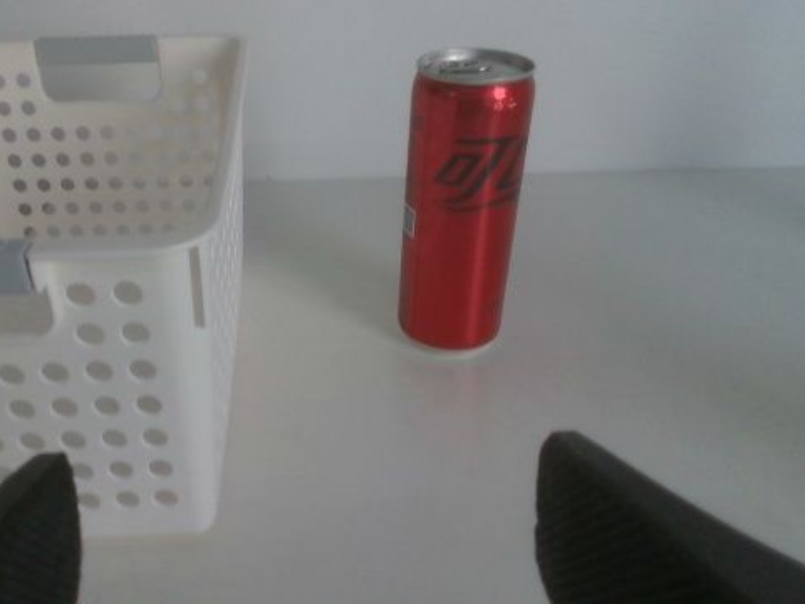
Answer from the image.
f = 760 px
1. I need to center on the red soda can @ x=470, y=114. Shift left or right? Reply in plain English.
Relative to the end effector, the red soda can falls on the right.
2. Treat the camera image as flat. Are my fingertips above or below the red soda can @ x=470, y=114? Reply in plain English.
In the camera image, the fingertips are below the red soda can @ x=470, y=114.
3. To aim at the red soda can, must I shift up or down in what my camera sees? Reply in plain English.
For the fingers to point right at the red soda can, the wrist-cam view says move up.
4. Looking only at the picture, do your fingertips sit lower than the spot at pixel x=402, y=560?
No.
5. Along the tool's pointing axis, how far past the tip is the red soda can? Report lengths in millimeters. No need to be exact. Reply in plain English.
The along-axis distance from the fingertips to the red soda can works out to 233 mm.
